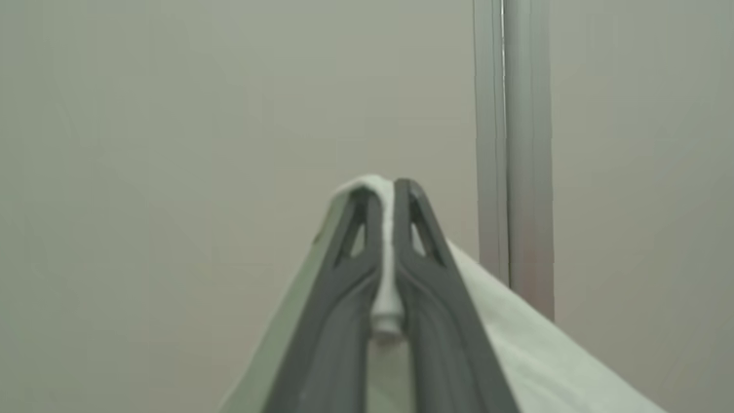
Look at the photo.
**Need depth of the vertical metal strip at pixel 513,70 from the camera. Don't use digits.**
thirty-eight centimetres

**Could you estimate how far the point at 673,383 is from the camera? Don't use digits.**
forty-two centimetres

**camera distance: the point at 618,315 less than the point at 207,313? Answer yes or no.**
no

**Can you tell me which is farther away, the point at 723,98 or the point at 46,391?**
the point at 723,98

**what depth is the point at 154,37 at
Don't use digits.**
thirty-two centimetres

